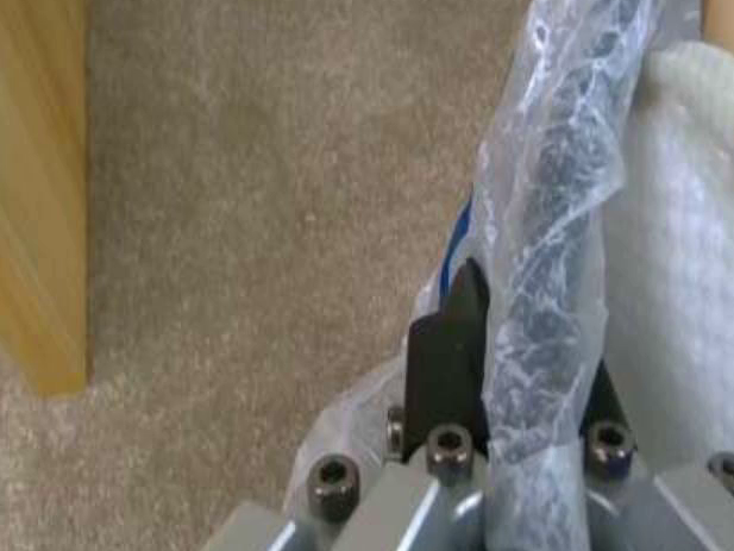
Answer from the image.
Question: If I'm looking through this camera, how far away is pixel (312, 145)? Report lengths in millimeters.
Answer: Roughly 452 mm.

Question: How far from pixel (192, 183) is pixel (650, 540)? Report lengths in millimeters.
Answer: Roughly 391 mm.

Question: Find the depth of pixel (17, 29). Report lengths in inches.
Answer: Roughly 12.7 in.

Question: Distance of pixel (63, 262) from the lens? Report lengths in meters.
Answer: Roughly 0.345 m.

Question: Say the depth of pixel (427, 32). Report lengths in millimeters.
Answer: Roughly 514 mm.

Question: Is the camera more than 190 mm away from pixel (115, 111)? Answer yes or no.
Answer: Yes.

